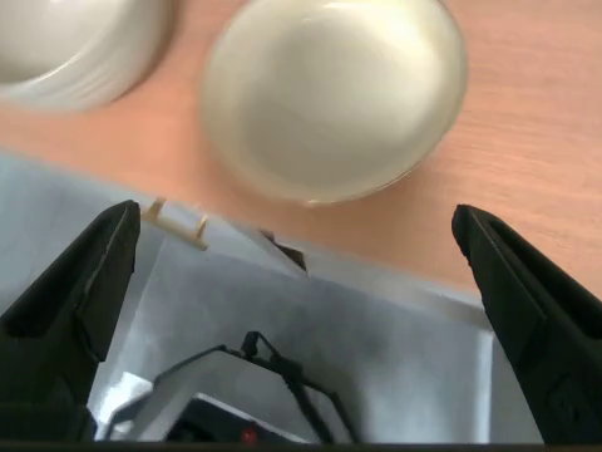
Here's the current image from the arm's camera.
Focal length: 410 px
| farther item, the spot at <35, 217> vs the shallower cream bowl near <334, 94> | the spot at <35, 217> |
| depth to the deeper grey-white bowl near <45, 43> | 10.6 inches |
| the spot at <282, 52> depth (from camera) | 10.6 inches |
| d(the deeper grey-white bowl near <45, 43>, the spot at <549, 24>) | 12.8 inches |
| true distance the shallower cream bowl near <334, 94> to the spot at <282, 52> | 1.9 inches |
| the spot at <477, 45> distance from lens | 10.0 inches |
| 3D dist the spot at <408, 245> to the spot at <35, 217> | 25.8 inches |
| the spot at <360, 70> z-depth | 10.0 inches |
